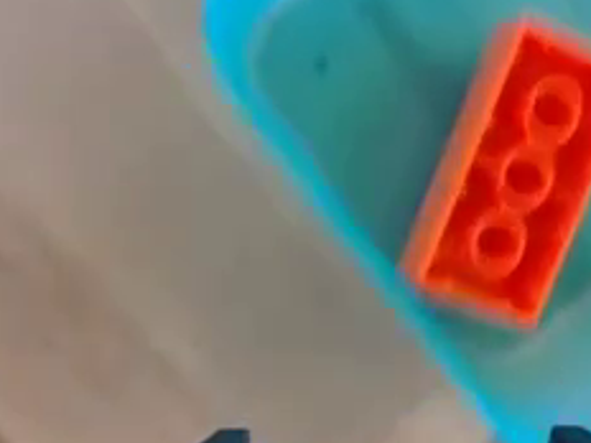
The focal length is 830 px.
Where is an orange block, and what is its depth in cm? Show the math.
Position in the image: (554, 90)
Edge pixels: (461, 307), (575, 40)
Size in the image = sqrt((575 - 461)^2 + (307 - 40)^2) = 290 px
Actual size ≈ 6.5 cm
Distance from the camera = focal length * actual size / size in the image = 830 * 6.5 / 290 = 18.6 cm
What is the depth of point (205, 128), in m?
0.200
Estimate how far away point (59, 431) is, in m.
0.209
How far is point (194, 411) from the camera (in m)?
0.214
